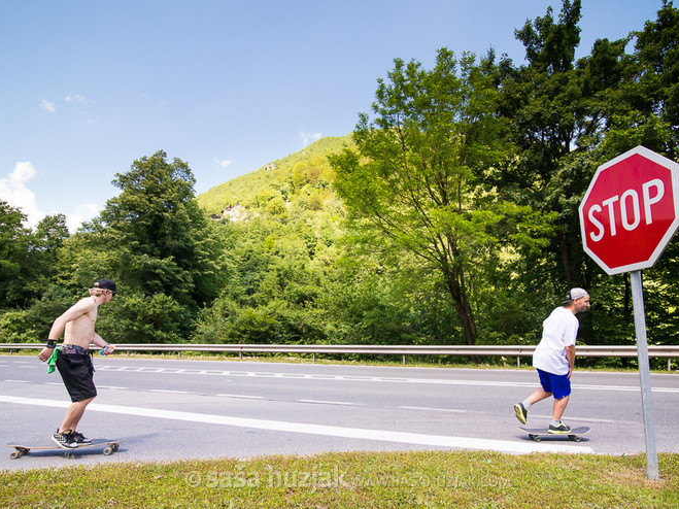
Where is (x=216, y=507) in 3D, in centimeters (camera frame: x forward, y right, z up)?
(305, -95, -195)

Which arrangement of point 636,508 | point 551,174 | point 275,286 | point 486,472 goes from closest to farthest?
point 636,508 → point 486,472 → point 551,174 → point 275,286

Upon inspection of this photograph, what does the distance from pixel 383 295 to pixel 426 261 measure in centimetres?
428

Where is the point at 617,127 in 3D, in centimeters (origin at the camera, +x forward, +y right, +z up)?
(1352, 967, 443)

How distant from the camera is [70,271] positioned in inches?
1508

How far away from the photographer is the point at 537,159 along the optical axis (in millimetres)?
16020

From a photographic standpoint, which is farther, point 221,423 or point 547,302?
point 547,302

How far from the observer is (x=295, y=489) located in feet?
11.0

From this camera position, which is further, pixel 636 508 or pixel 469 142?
pixel 469 142

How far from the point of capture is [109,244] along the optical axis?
94.8 feet

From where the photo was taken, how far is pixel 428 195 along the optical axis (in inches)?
598

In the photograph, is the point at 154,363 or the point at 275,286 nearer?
the point at 154,363

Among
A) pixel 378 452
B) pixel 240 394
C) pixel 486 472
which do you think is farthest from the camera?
pixel 240 394

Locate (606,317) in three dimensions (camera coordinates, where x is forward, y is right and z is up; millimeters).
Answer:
(16149, 11076, -2623)

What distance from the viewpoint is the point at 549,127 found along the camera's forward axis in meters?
15.9

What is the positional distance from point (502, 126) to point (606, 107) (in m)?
3.62

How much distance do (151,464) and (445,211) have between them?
1103 centimetres

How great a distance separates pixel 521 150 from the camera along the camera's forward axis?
16.4 meters

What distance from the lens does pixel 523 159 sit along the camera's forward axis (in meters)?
16.1

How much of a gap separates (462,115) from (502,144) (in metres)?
2.11

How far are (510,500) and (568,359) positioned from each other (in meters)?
2.33

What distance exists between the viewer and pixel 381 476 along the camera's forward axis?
11.6ft

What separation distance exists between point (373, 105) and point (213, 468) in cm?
1377
